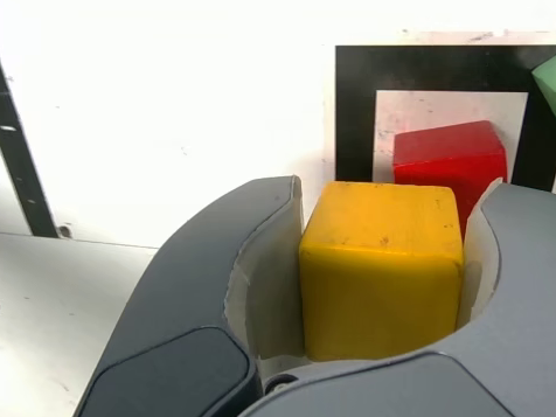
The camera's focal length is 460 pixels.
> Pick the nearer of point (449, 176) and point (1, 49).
point (449, 176)
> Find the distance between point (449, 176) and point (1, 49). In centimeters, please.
22.3
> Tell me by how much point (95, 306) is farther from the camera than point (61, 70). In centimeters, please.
7.2
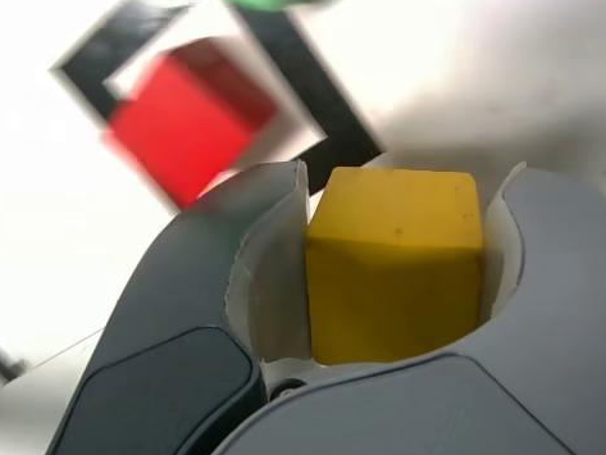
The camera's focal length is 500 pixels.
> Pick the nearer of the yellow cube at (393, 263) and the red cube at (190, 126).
yellow cube
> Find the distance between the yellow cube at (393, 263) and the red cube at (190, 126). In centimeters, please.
9.1
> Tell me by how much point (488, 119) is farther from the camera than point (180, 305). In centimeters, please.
10.6
